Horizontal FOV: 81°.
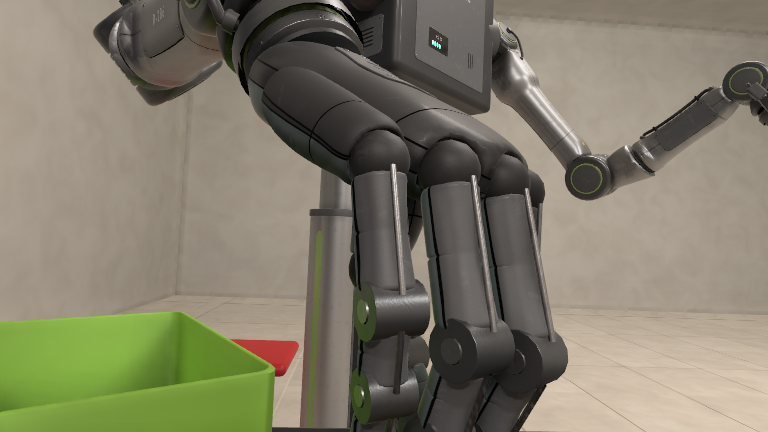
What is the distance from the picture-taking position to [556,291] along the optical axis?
20.790ft

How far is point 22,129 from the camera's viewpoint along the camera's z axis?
124.51 inches

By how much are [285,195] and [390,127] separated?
618.7 centimetres

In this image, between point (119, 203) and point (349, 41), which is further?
point (119, 203)

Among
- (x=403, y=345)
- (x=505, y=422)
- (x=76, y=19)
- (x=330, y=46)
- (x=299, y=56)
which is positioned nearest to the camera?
(x=403, y=345)

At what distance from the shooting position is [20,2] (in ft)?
10.14

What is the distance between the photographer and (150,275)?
17.236 ft

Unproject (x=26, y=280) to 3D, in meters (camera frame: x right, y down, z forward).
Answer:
(-2.610, 0.471, 3.268)

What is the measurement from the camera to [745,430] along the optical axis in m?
2.23

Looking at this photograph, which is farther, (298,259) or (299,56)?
(298,259)

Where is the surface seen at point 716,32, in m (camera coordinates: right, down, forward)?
(4.960, -2.737, 6.676)

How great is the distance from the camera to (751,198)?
658.6cm

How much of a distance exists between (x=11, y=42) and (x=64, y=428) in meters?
3.91

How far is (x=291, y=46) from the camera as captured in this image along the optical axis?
0.19 metres

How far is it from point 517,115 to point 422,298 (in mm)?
6744

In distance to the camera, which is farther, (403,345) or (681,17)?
(681,17)

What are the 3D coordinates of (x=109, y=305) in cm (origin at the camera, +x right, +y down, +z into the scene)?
(-269.7, 87.9, 439.8)

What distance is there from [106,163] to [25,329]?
4.57 m

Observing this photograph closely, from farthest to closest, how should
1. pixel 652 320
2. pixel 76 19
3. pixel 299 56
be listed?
pixel 652 320 → pixel 76 19 → pixel 299 56

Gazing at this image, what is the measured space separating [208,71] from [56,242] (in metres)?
3.92

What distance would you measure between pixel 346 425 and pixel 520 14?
6.73 meters

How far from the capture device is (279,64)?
178 mm

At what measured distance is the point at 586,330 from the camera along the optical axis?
185.83 inches
